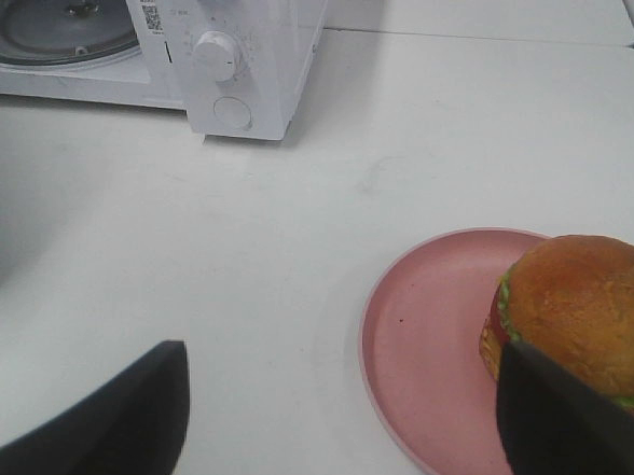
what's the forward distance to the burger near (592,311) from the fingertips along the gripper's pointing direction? Approx. 0.15 m
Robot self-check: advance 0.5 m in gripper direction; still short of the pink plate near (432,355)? No
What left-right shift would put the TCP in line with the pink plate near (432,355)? 0.07 m right
